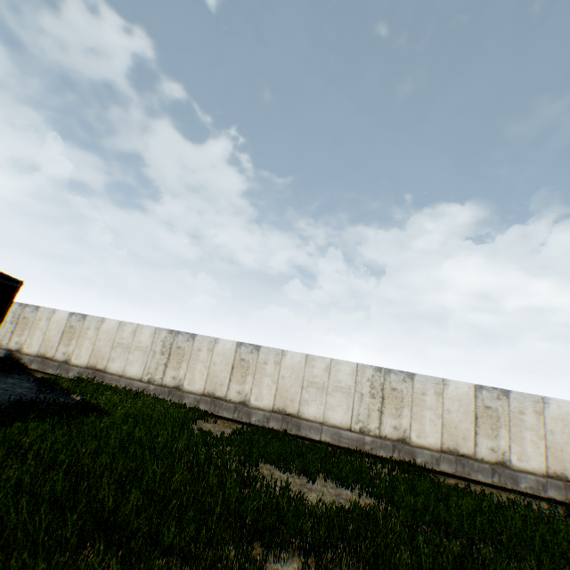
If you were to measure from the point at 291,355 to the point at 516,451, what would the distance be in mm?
9777

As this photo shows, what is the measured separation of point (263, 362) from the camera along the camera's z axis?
562 inches

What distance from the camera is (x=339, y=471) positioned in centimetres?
941

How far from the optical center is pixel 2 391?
38.5ft

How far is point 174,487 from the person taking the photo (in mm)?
6055

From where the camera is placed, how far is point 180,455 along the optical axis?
26.1 feet

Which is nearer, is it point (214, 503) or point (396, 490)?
point (214, 503)

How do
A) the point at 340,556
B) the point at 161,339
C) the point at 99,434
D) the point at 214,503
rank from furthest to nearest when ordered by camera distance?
the point at 161,339 → the point at 99,434 → the point at 214,503 → the point at 340,556

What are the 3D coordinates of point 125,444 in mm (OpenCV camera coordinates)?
(-4374, 4374, 7797)

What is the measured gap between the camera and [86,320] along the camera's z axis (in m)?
17.0

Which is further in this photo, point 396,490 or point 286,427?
point 286,427

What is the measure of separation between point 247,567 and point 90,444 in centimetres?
569

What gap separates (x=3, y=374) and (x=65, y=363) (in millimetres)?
2563

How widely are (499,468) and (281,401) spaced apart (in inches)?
357

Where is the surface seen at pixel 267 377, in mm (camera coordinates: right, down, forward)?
(-855, 4536, 14023)

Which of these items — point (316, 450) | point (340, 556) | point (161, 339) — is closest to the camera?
point (340, 556)

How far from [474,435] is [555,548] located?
18.2ft

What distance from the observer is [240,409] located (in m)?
13.8

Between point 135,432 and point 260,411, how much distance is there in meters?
6.14

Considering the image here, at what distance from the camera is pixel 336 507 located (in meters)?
7.01

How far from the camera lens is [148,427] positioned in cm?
941

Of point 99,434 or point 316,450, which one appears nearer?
point 99,434

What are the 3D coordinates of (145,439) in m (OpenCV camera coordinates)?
(-4.07, 4.52, 8.33)
